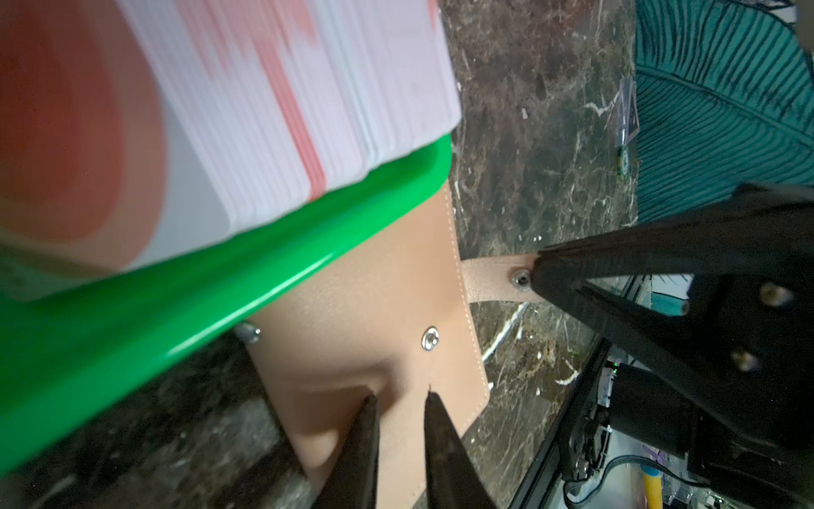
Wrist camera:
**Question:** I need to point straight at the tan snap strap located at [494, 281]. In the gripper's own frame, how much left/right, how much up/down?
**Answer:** 38 millimeters right / 24 millimeters up

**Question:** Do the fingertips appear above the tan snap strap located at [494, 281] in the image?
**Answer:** No

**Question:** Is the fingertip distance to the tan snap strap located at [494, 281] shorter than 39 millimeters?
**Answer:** No

